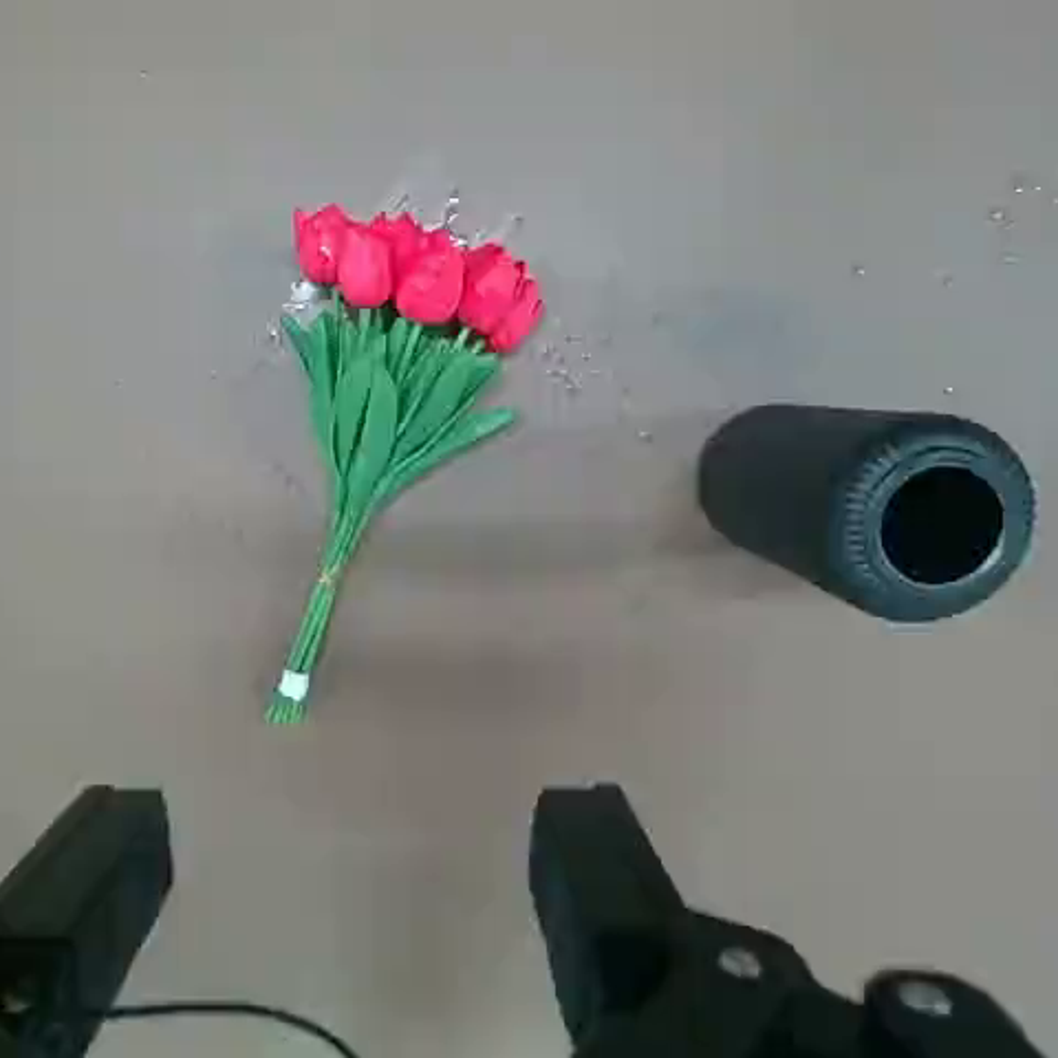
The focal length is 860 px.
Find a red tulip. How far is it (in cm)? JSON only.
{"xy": [320, 230], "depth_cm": 50.5}
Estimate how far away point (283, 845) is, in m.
0.602
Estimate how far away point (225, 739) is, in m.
0.588
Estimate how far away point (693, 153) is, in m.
0.522
